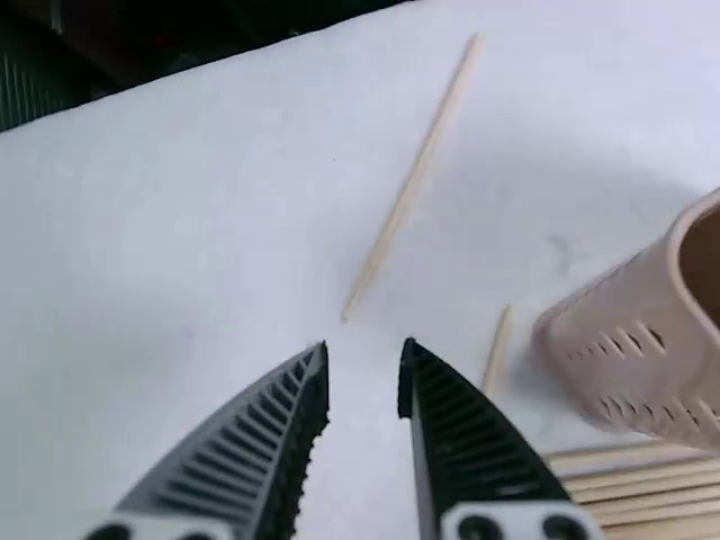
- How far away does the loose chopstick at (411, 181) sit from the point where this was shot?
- Somewhere near 30 cm.
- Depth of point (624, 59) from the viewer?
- That's 30 cm.
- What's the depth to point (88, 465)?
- 29 cm.
